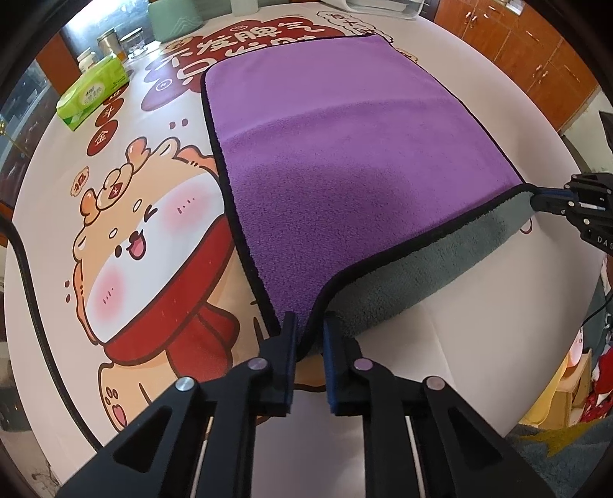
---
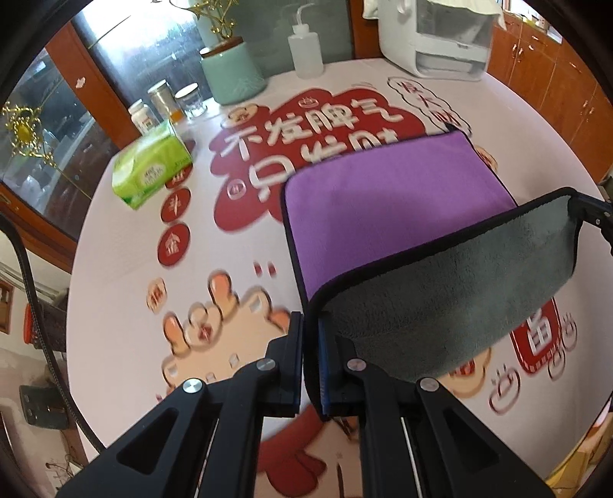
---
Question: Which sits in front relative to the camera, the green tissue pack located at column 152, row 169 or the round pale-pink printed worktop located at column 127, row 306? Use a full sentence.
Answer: Of the green tissue pack located at column 152, row 169 and the round pale-pink printed worktop located at column 127, row 306, the lower depth value goes to the round pale-pink printed worktop.

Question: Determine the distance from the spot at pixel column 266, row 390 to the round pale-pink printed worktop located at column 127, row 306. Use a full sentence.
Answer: The round pale-pink printed worktop located at column 127, row 306 lies at a distance from the spot at pixel column 266, row 390 of about 28.6 centimeters.

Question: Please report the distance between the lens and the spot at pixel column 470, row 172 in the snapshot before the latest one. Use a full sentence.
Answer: The camera is separated from the spot at pixel column 470, row 172 in the snapshot before the latest one by 16.7 centimeters.

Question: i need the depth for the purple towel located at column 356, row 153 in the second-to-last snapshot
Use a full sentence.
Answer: Looking through the camera, the purple towel located at column 356, row 153 in the second-to-last snapshot is about 16.5 centimeters away.

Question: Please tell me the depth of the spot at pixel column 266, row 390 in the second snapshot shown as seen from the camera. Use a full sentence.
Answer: The distance between the lens and the spot at pixel column 266, row 390 in the second snapshot shown is 7.0 centimeters.

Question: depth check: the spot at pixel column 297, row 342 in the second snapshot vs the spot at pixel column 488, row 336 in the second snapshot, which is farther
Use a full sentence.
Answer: Measured from the camera, the farther of the spot at pixel column 297, row 342 in the second snapshot and the spot at pixel column 488, row 336 in the second snapshot is the spot at pixel column 488, row 336 in the second snapshot.

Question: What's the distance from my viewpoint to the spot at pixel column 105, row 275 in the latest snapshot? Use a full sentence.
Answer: The camera sees the spot at pixel column 105, row 275 in the latest snapshot at a depth of 27.6 centimeters.

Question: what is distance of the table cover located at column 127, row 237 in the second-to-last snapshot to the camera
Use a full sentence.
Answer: The table cover located at column 127, row 237 in the second-to-last snapshot is at a depth of 14.9 centimeters.

